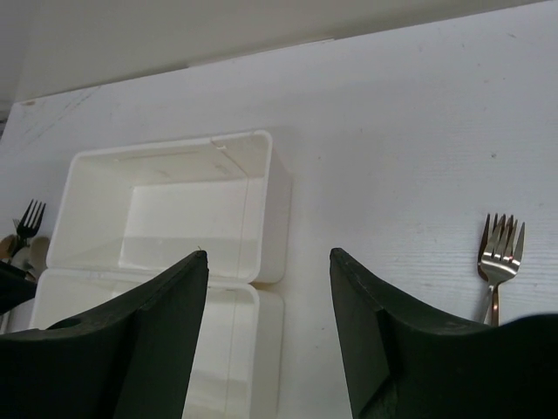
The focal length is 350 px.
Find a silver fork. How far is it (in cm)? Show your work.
Location: (500, 259)
Opposite edges: (477, 316), (517, 222)
Apparent size = √((517 − 477)² + (316 − 222)²) = 102 px
Real size ≈ 8.8 cm
Distance from the camera = focal length × real size / apparent size = 350 × 8.8 / 102 = 30.2 cm
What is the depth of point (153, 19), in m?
0.439
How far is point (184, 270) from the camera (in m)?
0.115
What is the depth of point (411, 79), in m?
0.380
